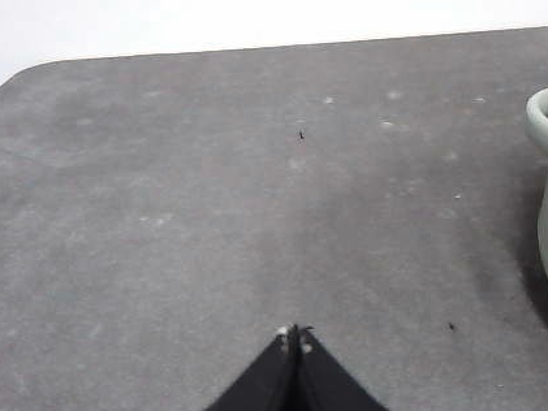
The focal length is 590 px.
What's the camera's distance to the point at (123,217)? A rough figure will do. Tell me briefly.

420 mm, roughly.

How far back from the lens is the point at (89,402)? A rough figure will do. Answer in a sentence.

It's about 277 mm away.

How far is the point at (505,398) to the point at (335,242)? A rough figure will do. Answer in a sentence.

I get 146 mm.

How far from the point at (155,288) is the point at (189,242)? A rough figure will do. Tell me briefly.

About 48 mm apart.

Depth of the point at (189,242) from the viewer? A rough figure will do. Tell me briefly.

386 mm, roughly.

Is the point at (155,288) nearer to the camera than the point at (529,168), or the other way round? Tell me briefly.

The point at (155,288), it seems.

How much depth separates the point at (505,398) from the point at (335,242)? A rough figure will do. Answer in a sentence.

The point at (335,242) is farther by 116 mm.

